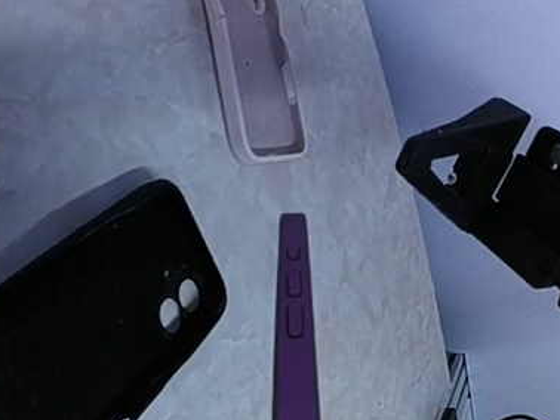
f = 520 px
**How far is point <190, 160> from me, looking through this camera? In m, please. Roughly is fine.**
0.27

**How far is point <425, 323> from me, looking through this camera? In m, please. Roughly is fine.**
0.58

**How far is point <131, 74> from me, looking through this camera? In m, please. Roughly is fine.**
0.25

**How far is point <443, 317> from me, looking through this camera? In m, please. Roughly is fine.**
0.72

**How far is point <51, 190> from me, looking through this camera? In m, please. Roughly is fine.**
0.20

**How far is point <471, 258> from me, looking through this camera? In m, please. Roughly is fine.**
0.68

